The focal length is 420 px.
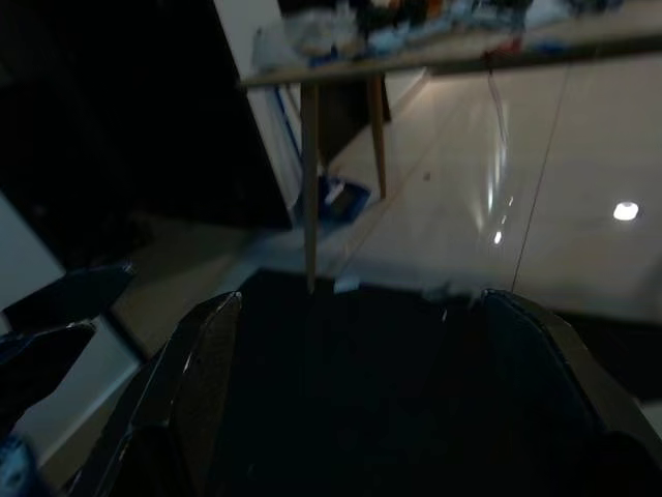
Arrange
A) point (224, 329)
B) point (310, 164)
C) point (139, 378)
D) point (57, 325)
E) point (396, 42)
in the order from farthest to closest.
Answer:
point (310, 164) → point (396, 42) → point (57, 325) → point (224, 329) → point (139, 378)

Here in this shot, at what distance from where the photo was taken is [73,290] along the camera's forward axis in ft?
0.70

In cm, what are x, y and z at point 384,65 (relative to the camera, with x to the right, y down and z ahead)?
(11.3, -36.3, 86.9)

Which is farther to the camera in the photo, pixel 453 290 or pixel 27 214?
pixel 453 290

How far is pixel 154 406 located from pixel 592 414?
72mm

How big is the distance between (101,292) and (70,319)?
0.065ft

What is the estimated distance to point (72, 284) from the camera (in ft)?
0.70

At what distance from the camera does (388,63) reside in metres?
0.87

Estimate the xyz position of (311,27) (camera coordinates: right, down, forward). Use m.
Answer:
(-0.045, -0.542, 1.067)

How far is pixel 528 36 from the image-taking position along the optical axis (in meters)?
0.75

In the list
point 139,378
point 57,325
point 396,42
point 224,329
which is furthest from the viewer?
point 396,42

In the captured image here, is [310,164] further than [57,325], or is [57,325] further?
[310,164]

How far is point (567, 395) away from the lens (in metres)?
0.07

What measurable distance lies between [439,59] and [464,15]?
248mm

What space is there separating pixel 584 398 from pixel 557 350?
0.033ft

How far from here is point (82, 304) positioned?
0.705 ft

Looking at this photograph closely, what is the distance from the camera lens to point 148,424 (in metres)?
0.07

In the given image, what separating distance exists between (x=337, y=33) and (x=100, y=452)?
1.15 m

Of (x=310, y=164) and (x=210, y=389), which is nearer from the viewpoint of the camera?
(x=210, y=389)

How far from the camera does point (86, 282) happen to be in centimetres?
21.5

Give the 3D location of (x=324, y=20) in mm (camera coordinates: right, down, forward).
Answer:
(-13, -559, 1063)

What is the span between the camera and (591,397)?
0.228 feet

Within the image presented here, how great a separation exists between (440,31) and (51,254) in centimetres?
106.2
